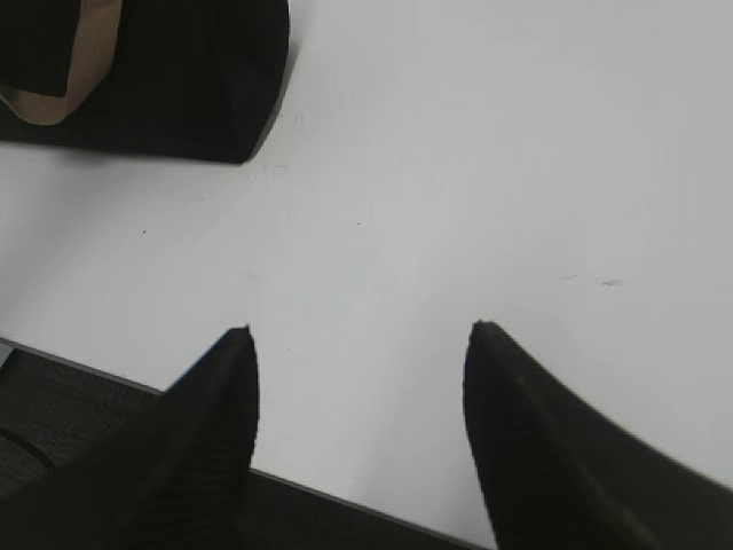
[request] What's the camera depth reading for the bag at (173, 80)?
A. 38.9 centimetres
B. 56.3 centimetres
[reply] A
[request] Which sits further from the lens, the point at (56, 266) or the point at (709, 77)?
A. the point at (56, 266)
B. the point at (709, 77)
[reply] B
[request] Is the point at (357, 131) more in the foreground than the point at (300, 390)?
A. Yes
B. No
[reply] B
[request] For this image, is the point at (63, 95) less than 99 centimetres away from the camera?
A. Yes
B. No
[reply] A
